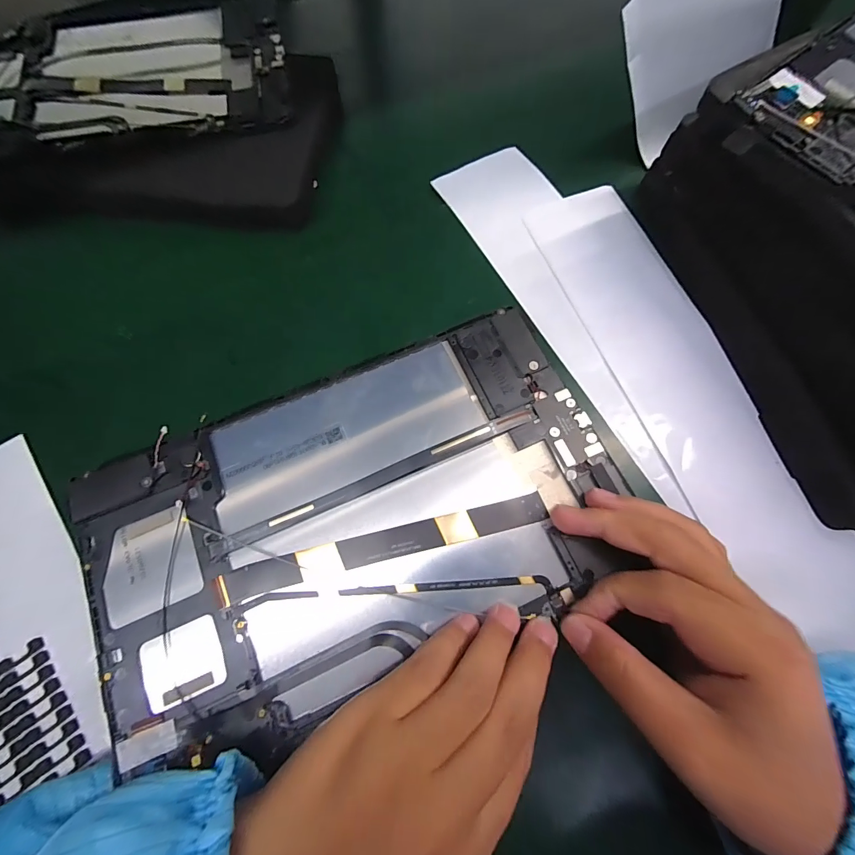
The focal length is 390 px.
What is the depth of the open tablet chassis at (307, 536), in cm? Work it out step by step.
Edge pixels: (99, 662), (615, 461)
Actual size ~ 25.7 cm
Size in the image = sqrt((615 - 99)**2 + (662 - 461)**2) = 554 px
Distance from the camera = focal length * actual size / size in the image = 390 * 25.7 / 554 = 18.1 cm
